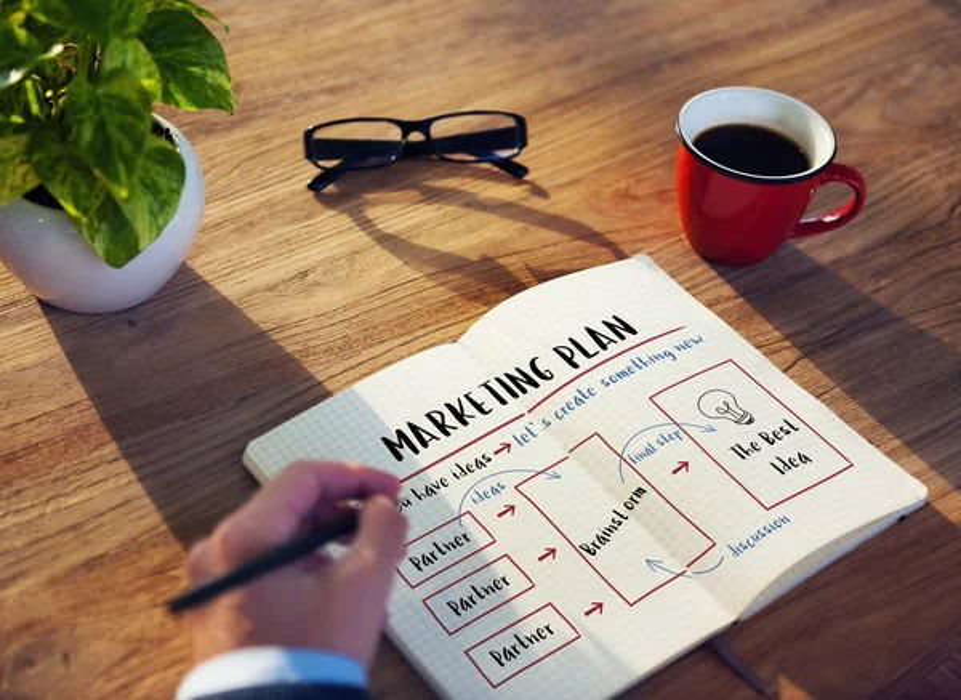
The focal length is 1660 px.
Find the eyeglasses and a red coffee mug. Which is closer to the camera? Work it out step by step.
Eyeglasses: pixel (396, 143), depth: about 99.1 cm
Red coffee mug: pixel (748, 196), depth: about 89.2 cm
Depths: 89.2 < 99.1
Answer: red coffee mug
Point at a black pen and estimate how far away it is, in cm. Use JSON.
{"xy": [265, 563], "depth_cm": 66.7}
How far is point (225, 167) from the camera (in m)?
0.974
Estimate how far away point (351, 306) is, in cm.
90.3
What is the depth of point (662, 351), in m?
0.870
